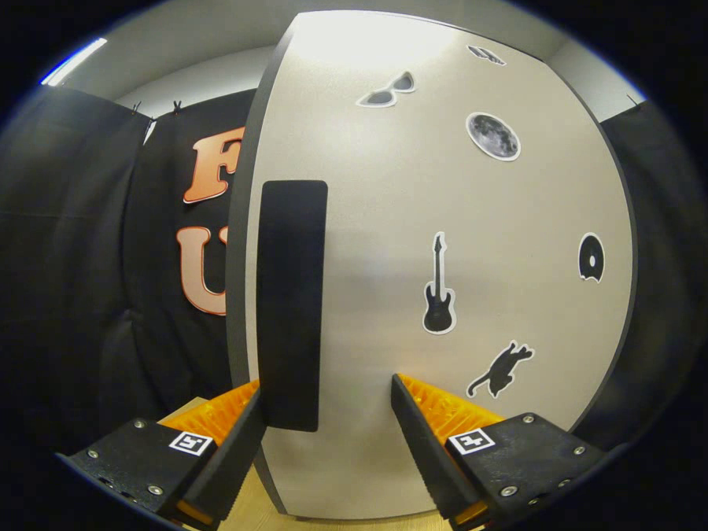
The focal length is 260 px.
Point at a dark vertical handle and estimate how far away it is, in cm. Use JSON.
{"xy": [292, 207], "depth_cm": 10.8}
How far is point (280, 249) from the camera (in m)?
0.109
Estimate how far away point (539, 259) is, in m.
0.133
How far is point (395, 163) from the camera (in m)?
0.140
